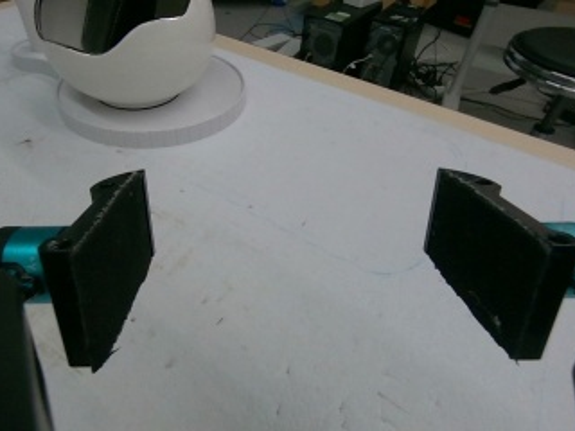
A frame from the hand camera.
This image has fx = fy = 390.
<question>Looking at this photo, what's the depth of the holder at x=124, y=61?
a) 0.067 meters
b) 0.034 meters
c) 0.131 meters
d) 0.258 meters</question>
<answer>d</answer>
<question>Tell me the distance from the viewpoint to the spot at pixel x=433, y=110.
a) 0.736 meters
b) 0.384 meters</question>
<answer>b</answer>
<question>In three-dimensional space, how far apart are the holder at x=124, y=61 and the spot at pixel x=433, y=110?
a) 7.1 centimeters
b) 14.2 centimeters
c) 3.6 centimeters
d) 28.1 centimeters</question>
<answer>d</answer>
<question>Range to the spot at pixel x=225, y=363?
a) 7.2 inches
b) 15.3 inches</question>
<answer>a</answer>
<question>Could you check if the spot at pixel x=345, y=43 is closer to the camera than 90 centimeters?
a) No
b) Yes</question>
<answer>a</answer>
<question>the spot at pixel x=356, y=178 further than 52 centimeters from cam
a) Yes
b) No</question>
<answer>b</answer>
